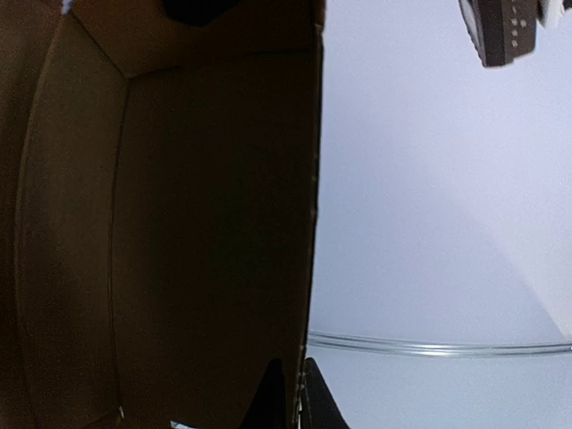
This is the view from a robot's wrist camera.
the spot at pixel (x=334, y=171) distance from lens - 67.2 cm
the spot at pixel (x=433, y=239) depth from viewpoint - 66.9 cm
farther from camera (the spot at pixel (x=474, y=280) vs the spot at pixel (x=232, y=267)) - the spot at pixel (x=474, y=280)
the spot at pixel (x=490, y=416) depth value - 51.7 cm
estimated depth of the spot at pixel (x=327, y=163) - 67.1 cm
